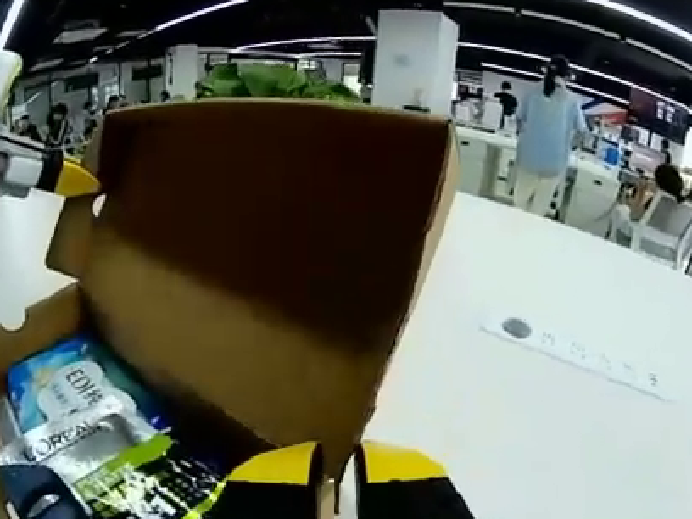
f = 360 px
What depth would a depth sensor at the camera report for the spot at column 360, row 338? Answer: Around 15.8 centimetres
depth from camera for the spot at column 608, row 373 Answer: Around 32.9 centimetres
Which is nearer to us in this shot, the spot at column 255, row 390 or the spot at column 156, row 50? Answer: The spot at column 255, row 390
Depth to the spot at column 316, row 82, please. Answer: Around 53.2 centimetres
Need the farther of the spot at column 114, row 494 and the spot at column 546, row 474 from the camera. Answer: The spot at column 546, row 474
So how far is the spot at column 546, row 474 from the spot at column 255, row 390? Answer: Around 24.5 centimetres
